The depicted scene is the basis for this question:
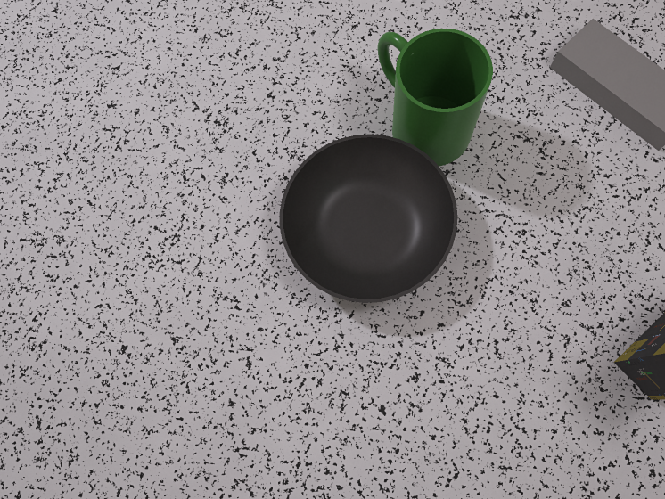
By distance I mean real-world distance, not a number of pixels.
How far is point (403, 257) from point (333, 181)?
9.1cm

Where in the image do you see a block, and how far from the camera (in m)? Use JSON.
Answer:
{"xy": [626, 84], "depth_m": 0.485}

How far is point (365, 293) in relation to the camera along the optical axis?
17.85 inches

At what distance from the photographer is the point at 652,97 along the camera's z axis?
1.576 feet

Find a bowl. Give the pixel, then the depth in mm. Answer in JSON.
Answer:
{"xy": [368, 218], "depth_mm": 492}

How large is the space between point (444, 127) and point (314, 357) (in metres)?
0.215

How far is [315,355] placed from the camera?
468 mm

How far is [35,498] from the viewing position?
1.492 ft

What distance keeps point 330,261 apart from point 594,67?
0.955 ft

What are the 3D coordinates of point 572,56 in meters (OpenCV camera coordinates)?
(0.215, -0.173, 0.496)

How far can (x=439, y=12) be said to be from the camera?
548 millimetres

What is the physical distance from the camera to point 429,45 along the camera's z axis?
17.49 inches

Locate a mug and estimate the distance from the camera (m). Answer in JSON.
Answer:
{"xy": [439, 84], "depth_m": 0.499}

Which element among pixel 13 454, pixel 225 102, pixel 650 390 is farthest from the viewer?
pixel 225 102

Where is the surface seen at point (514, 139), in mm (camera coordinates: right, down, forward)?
(166, -100, 506)

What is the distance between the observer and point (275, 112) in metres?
0.532

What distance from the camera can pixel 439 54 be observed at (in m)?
0.457

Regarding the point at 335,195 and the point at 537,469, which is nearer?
the point at 537,469

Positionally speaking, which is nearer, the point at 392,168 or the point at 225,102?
the point at 392,168

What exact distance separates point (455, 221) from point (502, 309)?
86mm
